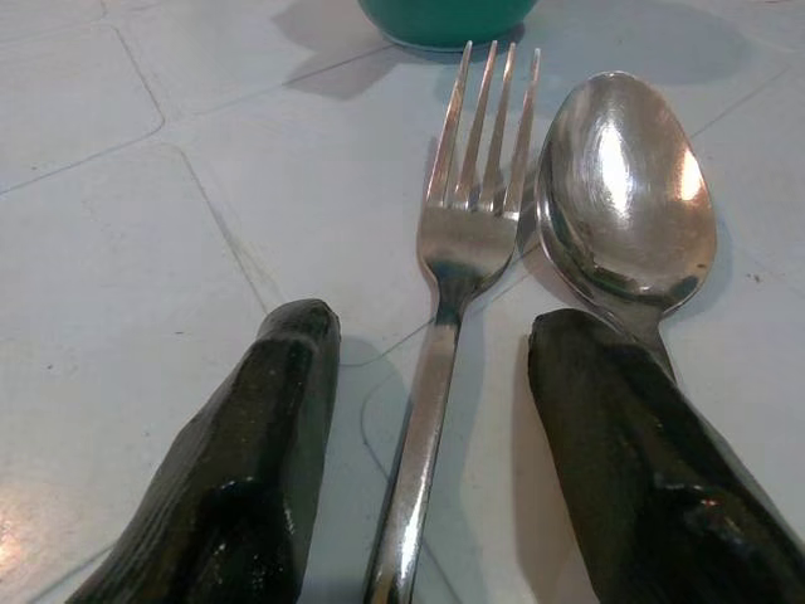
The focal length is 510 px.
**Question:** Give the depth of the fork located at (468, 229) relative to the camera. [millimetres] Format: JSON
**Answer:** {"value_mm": 120}

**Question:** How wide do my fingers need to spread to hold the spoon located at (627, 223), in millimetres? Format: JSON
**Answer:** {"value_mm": 41}

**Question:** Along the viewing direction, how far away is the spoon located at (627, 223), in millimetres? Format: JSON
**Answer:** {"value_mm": 114}

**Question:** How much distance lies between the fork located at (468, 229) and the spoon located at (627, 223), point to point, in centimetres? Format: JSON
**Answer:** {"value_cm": 3.5}

